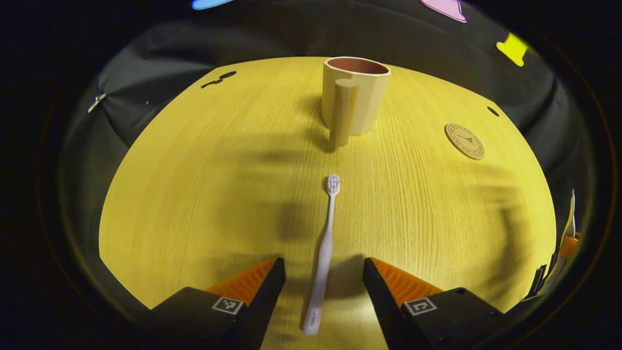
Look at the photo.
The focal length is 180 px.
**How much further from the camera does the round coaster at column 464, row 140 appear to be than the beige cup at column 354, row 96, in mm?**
I'd say 89 millimetres.

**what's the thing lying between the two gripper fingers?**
a white toothbrush

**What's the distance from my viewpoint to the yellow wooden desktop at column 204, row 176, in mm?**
Close to 192 millimetres.

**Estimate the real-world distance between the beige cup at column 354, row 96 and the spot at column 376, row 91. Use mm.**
~52 millimetres

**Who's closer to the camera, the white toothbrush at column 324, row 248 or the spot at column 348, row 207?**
Closer: the white toothbrush at column 324, row 248

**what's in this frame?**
A wide-angle wrist view of a light wooden tabletop with several items on it, dark fabric around it, and black and orange gripper fingers at the bottom.

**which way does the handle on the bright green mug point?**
The mug is beige, not green; its handle points toward the camera.

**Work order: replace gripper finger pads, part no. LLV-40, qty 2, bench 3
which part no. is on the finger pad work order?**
LLV-40

